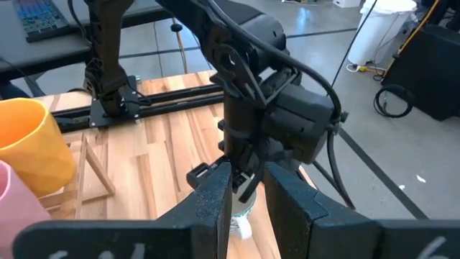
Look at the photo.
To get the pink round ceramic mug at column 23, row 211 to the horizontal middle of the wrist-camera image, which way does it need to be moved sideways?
Right.
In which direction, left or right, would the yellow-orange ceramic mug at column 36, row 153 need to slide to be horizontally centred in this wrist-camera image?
Right.
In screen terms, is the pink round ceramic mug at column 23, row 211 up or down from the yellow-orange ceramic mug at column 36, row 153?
Down.
